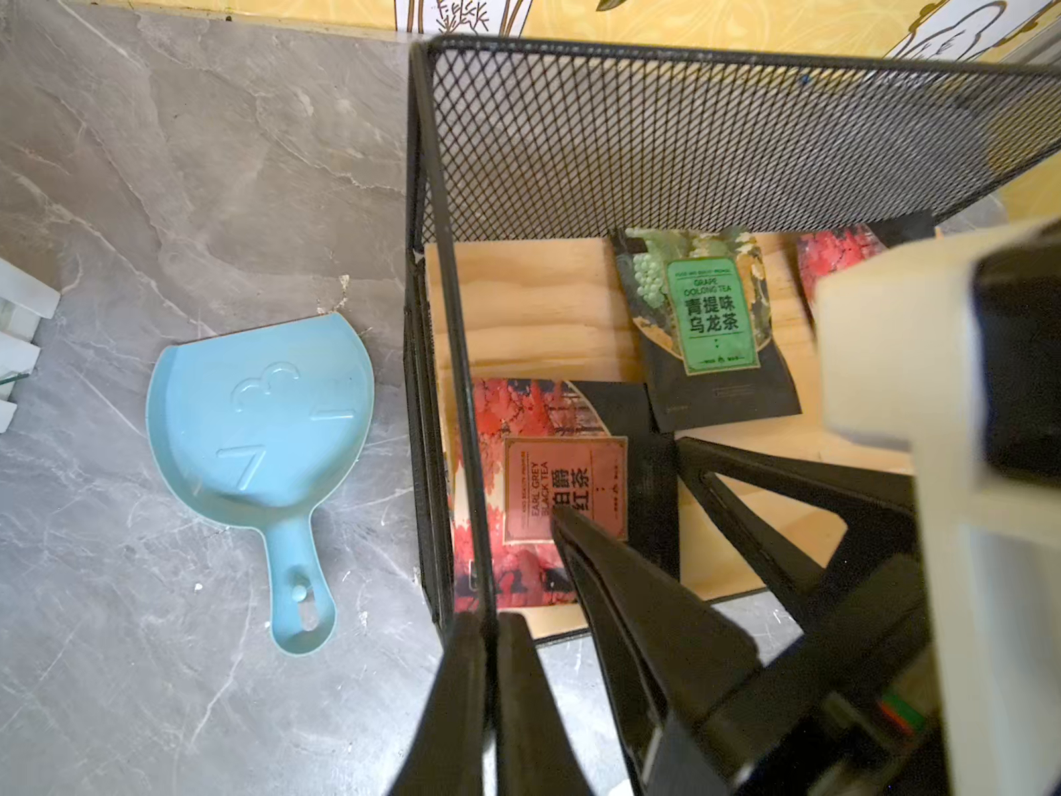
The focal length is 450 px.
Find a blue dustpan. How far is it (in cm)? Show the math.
Pixel: (260, 402)
Edges: (245, 331), (311, 651)
Span in pixels = √((311 − 245)² + (651 − 331)²) = 327 px
Physical span ≈ 20.6 cm
Distance from the camera = focal length × physical span / span in pixels = 450 × 20.6 / 327 = 28.3 cm
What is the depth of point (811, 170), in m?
0.183
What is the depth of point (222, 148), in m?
0.349
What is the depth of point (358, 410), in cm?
32.2
